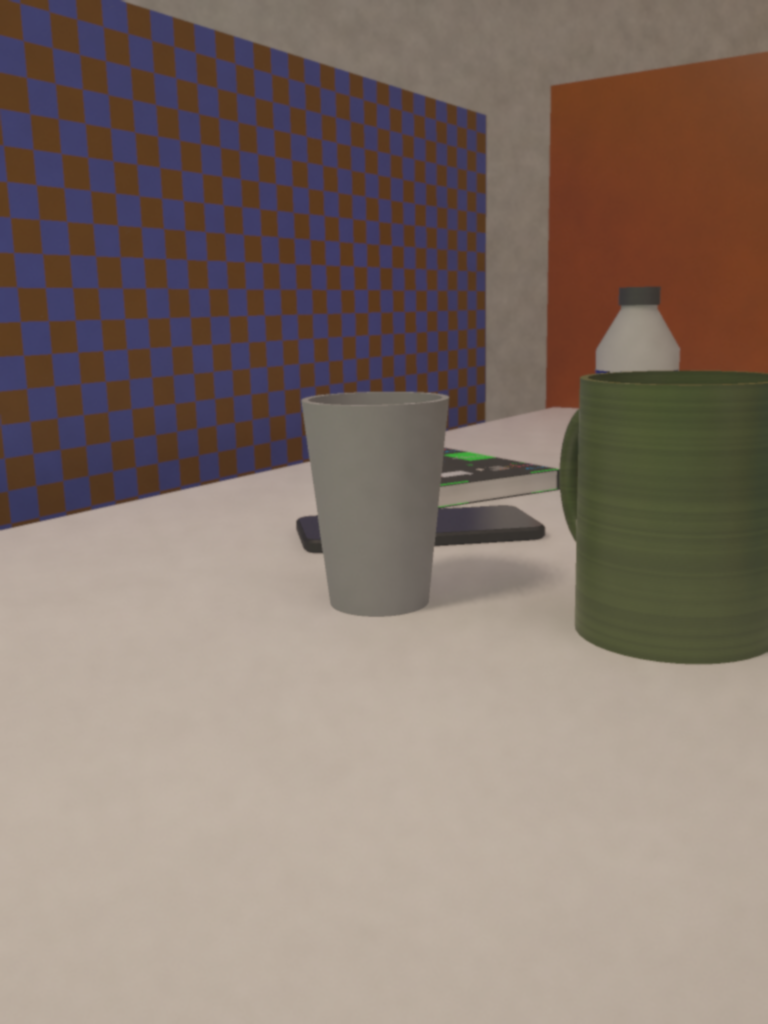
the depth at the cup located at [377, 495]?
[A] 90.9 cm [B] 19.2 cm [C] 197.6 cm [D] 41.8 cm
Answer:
[D] 41.8 cm
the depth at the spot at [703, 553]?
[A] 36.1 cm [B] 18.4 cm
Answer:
[A] 36.1 cm
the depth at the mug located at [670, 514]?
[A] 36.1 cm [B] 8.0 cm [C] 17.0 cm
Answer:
[A] 36.1 cm
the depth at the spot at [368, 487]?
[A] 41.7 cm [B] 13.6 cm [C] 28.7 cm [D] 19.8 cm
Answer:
[A] 41.7 cm
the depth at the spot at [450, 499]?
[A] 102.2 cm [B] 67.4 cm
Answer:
[B] 67.4 cm
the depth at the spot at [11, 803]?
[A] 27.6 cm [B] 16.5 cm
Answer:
[A] 27.6 cm
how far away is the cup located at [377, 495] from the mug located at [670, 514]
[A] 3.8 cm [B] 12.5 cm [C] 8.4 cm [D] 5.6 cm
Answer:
[B] 12.5 cm
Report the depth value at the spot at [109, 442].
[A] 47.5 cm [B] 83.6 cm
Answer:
[B] 83.6 cm
